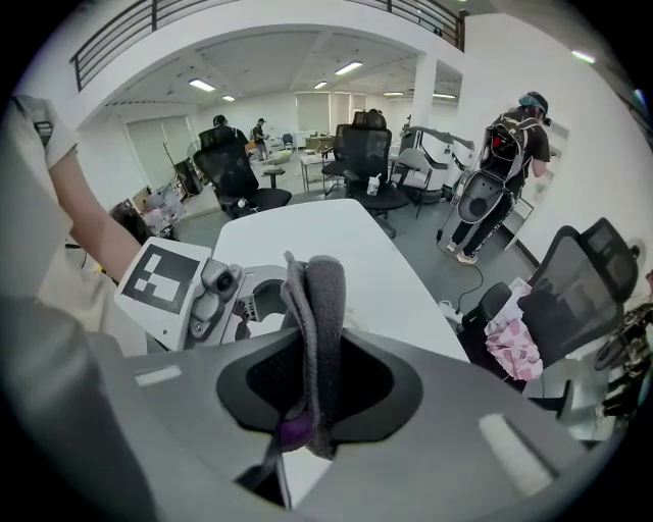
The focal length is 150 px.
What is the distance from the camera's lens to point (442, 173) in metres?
1.788

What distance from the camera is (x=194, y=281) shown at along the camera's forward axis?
104mm

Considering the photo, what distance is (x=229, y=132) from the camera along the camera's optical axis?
1.013 meters

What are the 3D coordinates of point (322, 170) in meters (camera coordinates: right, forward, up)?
(-0.026, 1.873, 1.101)

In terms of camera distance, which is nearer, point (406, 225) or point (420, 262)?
point (420, 262)

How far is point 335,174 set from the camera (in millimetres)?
1794

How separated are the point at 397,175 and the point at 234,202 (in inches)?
74.04

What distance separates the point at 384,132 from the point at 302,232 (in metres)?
1.495

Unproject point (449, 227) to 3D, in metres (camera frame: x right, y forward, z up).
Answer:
(1.640, 1.694, 0.355)

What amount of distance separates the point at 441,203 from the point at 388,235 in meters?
1.456

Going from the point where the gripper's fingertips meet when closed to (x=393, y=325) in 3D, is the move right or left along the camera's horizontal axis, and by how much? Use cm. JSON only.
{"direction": "right", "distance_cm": 16.0}

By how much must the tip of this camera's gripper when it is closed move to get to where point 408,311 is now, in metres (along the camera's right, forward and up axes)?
(0.207, 0.223, -0.083)

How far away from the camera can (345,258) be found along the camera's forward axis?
1.461 ft

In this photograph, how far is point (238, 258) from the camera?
448 millimetres

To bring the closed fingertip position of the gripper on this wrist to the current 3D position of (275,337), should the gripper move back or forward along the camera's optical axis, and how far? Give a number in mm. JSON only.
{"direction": "back", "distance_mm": 23}

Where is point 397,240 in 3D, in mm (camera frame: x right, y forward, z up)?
(776, 1557, 157)

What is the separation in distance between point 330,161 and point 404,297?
7.489 ft

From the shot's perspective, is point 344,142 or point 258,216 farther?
point 344,142

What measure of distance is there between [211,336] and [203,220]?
2.941 meters

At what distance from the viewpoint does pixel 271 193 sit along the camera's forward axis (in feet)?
4.608

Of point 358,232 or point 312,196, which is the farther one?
point 312,196

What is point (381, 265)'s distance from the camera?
42.3cm

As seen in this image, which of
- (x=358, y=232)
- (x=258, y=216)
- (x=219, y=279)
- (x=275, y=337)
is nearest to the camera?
(x=275, y=337)

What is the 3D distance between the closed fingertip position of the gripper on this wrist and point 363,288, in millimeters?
293

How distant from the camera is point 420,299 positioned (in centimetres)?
34.7

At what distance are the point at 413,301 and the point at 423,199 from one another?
217.9 cm

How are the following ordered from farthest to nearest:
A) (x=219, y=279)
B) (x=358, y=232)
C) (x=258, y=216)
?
(x=258, y=216), (x=358, y=232), (x=219, y=279)
